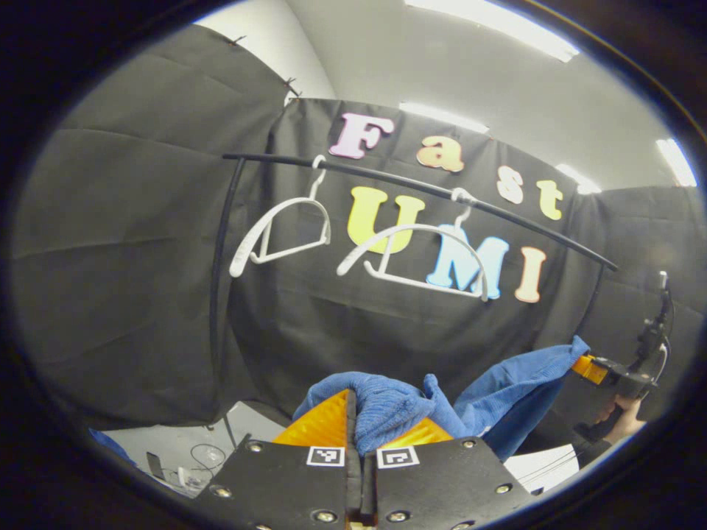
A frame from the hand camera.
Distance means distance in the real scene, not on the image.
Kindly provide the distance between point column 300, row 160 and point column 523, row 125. 126.5 in
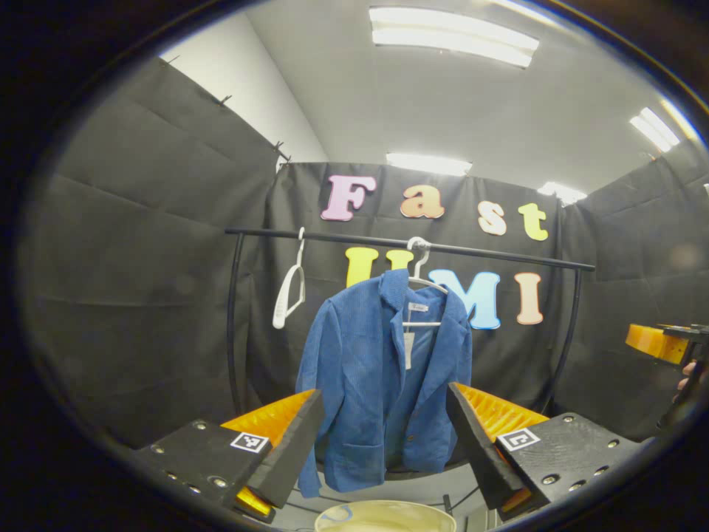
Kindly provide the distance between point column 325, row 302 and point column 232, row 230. 16.4 in
